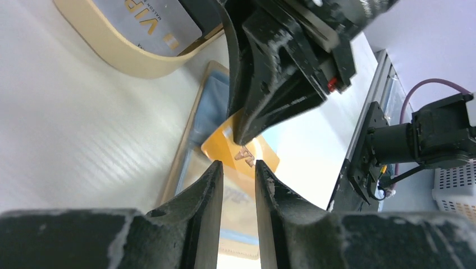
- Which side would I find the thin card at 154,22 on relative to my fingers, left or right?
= left
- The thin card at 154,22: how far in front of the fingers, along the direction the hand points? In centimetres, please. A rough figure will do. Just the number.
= 10
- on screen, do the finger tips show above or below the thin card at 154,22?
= below
